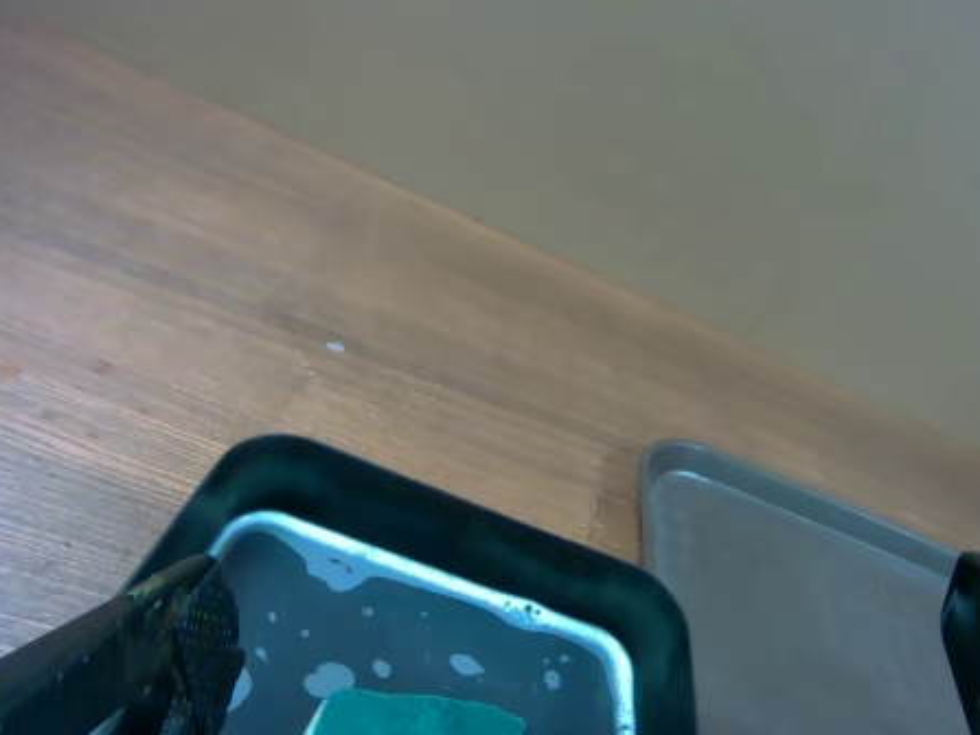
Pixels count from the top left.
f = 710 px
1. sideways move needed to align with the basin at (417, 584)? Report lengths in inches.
left by 2.7
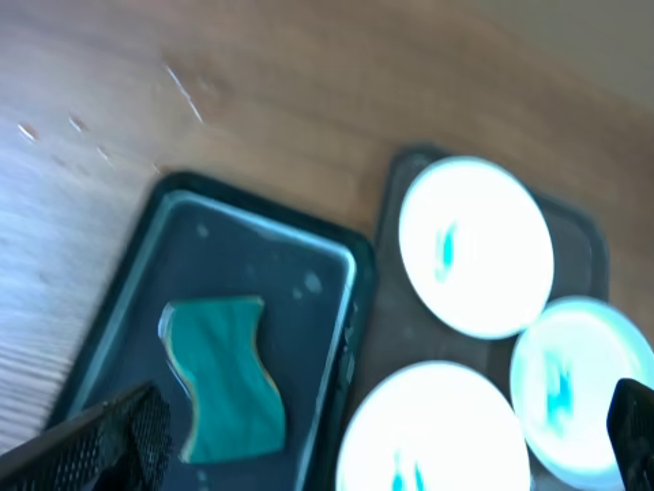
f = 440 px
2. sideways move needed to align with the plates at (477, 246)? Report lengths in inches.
right by 3.7
